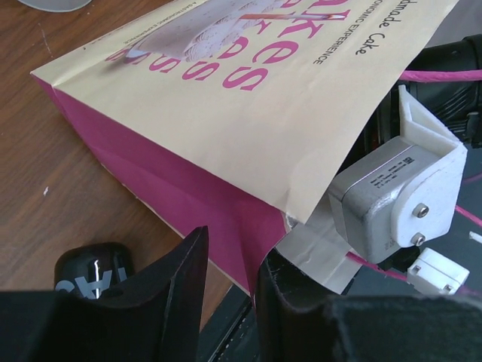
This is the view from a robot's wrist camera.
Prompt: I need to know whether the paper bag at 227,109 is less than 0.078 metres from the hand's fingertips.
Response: yep

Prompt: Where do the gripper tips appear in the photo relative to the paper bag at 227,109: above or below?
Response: below

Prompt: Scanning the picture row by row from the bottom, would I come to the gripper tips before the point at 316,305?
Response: nope

